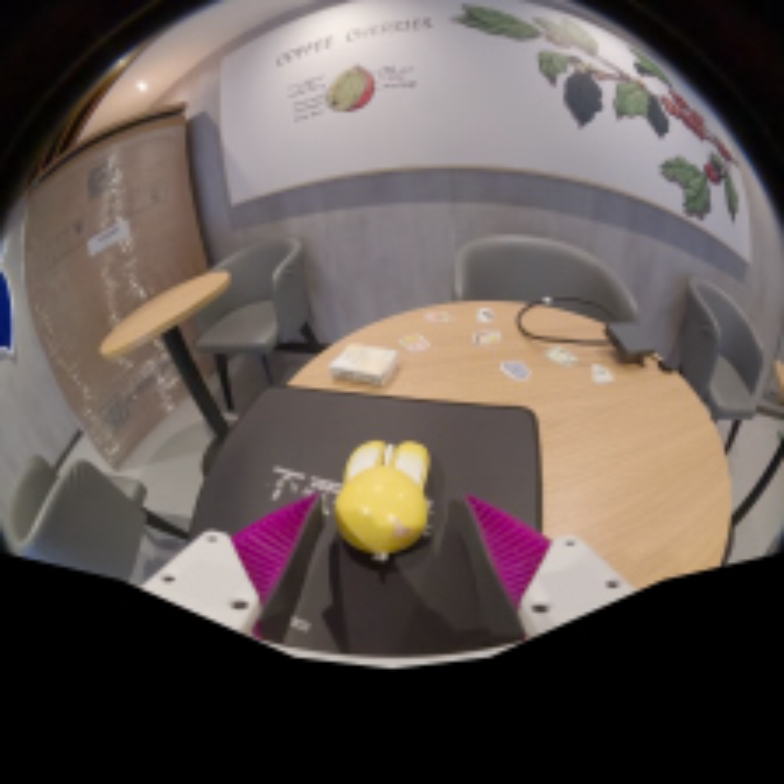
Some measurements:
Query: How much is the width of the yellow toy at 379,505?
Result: 52 mm
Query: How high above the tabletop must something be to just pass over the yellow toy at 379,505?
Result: 47 mm
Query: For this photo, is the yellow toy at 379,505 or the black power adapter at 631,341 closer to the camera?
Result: the yellow toy
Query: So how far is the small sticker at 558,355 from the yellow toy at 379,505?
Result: 299 mm
